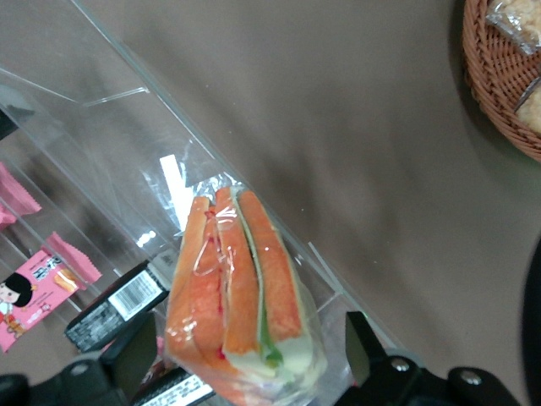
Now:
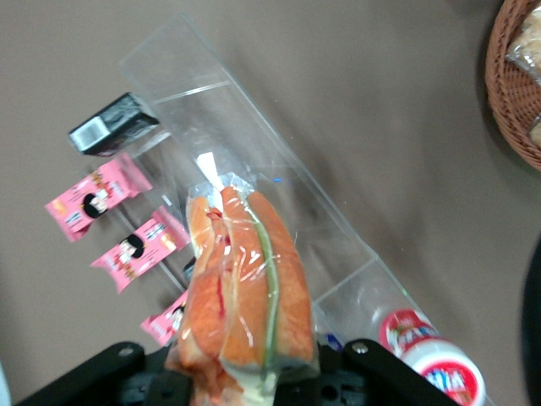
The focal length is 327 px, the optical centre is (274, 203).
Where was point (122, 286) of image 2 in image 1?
[5, 345]
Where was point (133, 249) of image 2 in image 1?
[16, 294]
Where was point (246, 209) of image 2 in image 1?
moved
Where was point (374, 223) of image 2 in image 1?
[339, 233]
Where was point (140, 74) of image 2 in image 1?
[16, 55]
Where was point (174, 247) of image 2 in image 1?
[75, 287]
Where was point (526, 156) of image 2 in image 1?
[515, 140]
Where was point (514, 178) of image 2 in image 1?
[499, 168]
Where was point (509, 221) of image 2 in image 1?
[496, 219]
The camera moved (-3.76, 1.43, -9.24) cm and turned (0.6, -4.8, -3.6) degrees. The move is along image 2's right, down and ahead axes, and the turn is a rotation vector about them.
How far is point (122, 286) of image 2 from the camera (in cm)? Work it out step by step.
Same point in image 1: (5, 345)
Lens distortion: small
With the camera's turn undone = (5, 345) rotated by (-0.6, 4.8, 3.6) degrees = (39, 325)
Parallax in x = 39 − 122 = -83 px
Pixels from centre = 39 − 274 = -235 px
Depth = (focal length × move right − pixels from centre × move ahead) ÷ parallax = (327 × (-3.76) − (-235) × (-9.24)) ÷ (-83) = (-1229.52 − 2171.4) ÷ (-83) = -3400.92 ÷ (-83) = 41.0 cm
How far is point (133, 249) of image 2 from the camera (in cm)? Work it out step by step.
Same point in image 1: (16, 294)
Lens distortion: small
With the camera's turn undone = (16, 294) rotated by (-0.6, 4.8, 3.6) degrees = (52, 278)
Parallax in x = 52 − 133 = -81 px
Pixels from centre = 52 − 274 = -222 px
Depth = (focal length × move right − pixels from centre × move ahead) ÷ parallax = (327 × (-3.76) − (-222) × (-9.24)) ÷ (-81) = (-1229.52 − 2051.28) ÷ (-81) = -3280.8 ÷ (-81) = 40.5 cm
